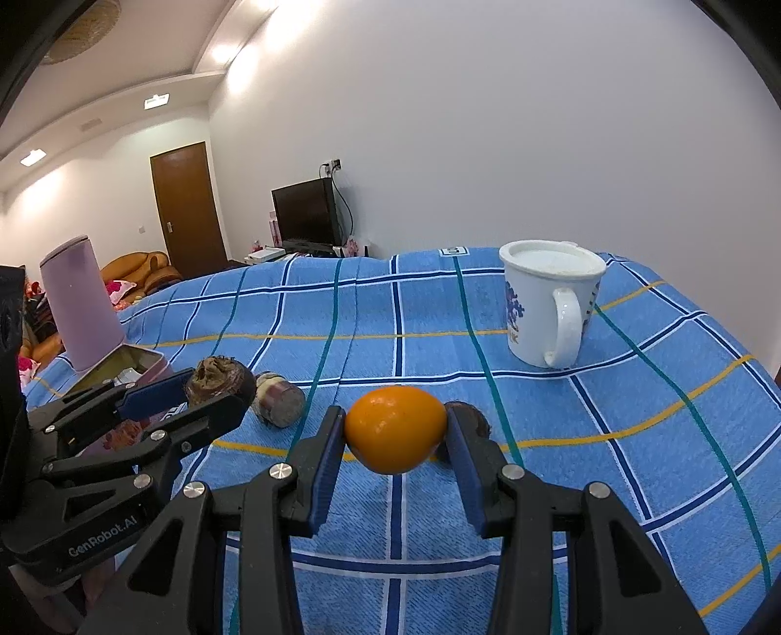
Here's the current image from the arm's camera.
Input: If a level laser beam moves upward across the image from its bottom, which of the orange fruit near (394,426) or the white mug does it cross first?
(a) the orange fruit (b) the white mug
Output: a
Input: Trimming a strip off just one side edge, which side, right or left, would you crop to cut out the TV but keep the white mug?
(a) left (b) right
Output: a
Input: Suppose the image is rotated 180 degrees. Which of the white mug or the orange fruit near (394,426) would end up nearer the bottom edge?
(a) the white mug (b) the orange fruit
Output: a
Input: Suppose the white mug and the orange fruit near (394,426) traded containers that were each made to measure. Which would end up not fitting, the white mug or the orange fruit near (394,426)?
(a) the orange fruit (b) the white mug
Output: b
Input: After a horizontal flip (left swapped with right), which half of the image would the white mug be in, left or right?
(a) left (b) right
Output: a
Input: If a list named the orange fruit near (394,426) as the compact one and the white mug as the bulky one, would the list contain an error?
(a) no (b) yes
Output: a
